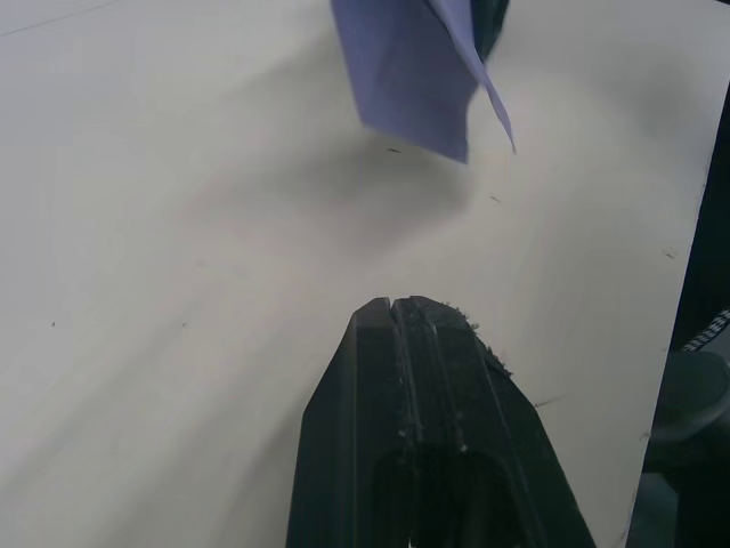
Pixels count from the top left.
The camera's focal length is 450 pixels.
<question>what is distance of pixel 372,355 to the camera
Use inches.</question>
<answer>2.7</answer>
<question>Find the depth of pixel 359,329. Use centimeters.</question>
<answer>7.3</answer>
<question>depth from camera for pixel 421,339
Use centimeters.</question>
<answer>6.9</answer>
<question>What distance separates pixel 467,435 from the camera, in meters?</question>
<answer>0.058</answer>
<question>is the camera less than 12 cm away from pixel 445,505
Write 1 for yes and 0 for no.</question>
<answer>1</answer>
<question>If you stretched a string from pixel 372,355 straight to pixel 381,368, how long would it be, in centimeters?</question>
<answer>0.3</answer>
